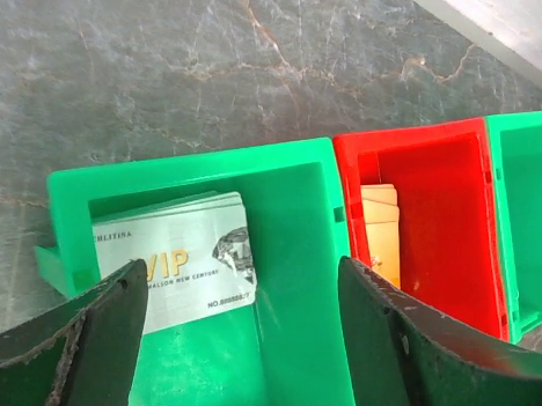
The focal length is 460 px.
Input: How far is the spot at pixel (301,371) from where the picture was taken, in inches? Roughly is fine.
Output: 9 in
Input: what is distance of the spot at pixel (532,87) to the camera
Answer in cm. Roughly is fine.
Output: 47 cm
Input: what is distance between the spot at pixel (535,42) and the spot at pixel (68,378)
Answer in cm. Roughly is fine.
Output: 51 cm
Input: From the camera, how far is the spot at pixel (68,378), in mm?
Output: 81 mm
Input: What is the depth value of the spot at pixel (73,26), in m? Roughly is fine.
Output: 0.22 m
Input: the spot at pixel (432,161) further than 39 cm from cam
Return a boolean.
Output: False
